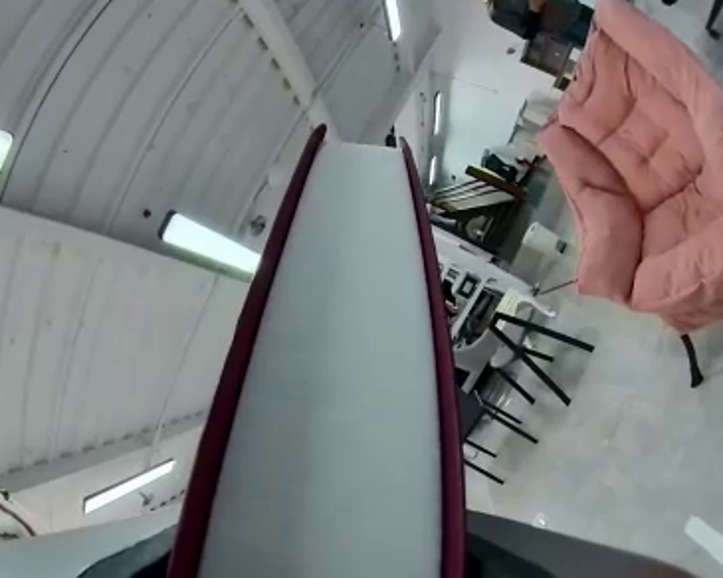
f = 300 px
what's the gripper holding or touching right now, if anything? it seems to be holding a thick object with dark red covers and a pale middle, like a hardback book.
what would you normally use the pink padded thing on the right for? it's a chair, so it's normally used for sitting and relaxing.
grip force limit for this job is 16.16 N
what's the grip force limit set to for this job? the grip force limit is 16.16 N.
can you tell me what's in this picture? it's a tilted view of a white-walled room with a thick dark-red-covered book-like object up close, a pink padded chair on the right, a cluttered table behind and bright strip lights.
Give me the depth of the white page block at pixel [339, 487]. 0.06 m
